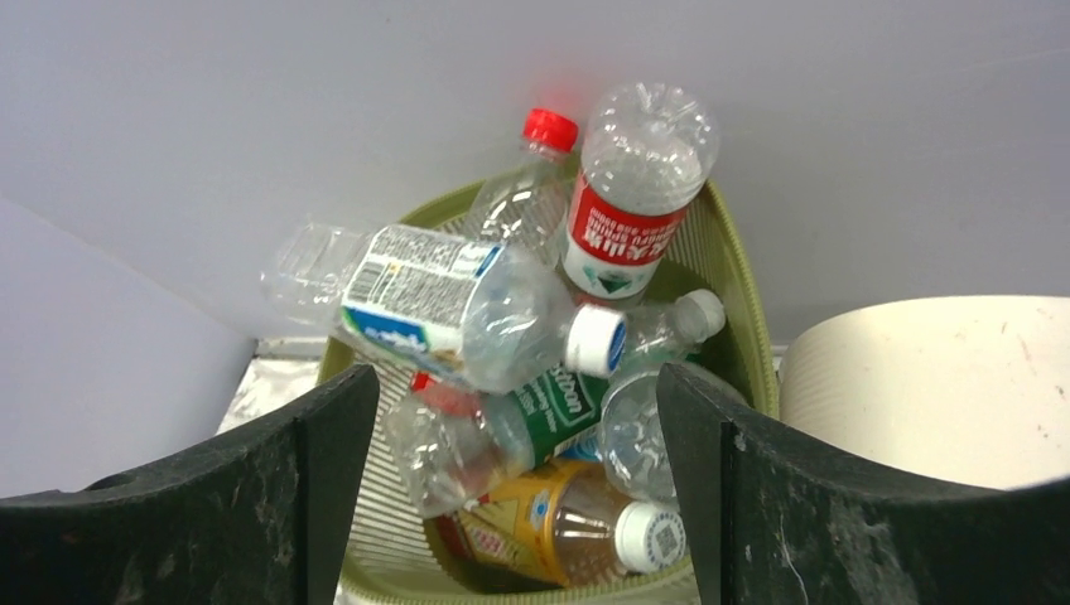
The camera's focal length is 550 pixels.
I need the 3D location of the bottle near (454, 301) in the camera's coordinate frame (x forward, y right, z up). What is it in inches?
[9.5, -1.5, 0.1]

